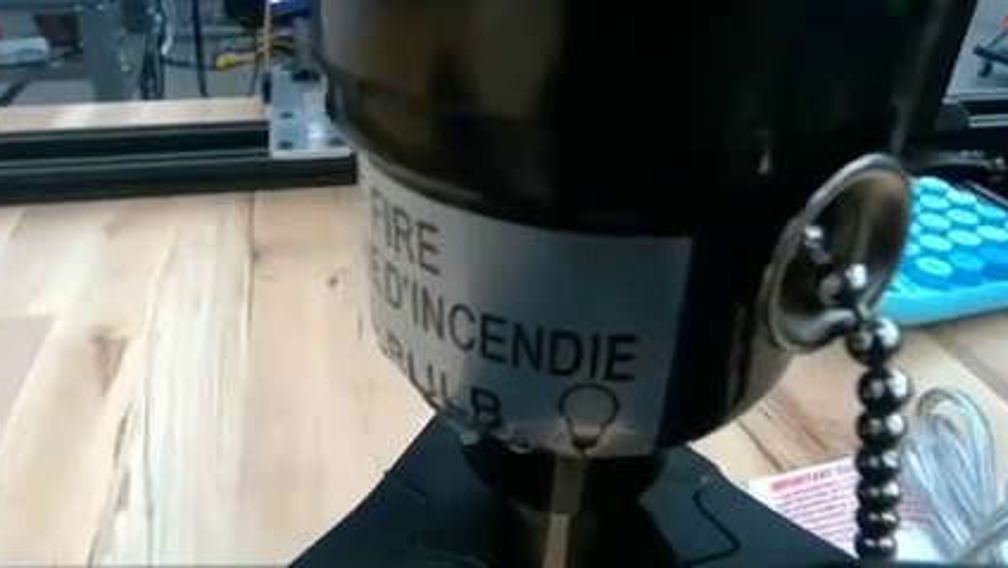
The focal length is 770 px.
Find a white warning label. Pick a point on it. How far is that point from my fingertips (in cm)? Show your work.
Where the fingertips would meet: at (541, 414), depth: about 11.0 cm
White warning label: at (524, 312), depth: about 6.0 cm
Forward = object depth - fingertip depth = 6.0 - 11.0 = -5.0 cm
Right of the fingertips: about -0.6 cm
Down from the fingertips: about -1.7 cm
Distance = sqrt(forward^2 + right^2 + down^2) = sqrt((-5.0)^2 + (-0.6)^2 + (-1.7)^2) = 5.3 cm
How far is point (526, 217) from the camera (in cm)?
5.7
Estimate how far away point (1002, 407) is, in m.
0.285
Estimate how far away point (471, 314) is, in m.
0.062
